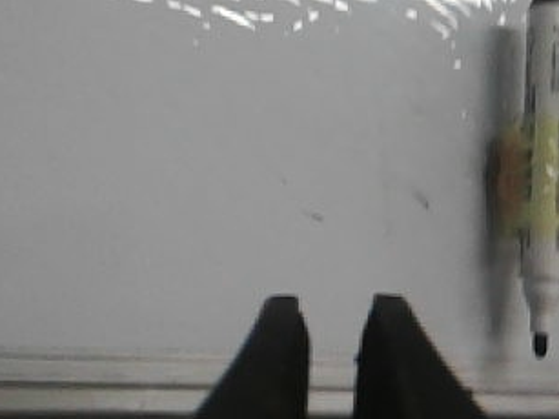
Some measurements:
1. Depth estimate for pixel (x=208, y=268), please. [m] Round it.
It's roughly 0.29 m from the lens.
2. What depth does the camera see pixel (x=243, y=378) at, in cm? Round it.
Depth: 10 cm.
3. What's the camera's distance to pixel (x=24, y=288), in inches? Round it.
Roughly 11 in from the viewpoint.
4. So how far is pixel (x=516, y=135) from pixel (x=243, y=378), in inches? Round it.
Approximately 9 in.
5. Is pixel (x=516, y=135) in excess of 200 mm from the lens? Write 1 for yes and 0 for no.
1
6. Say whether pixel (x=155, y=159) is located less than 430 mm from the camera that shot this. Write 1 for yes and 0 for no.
1
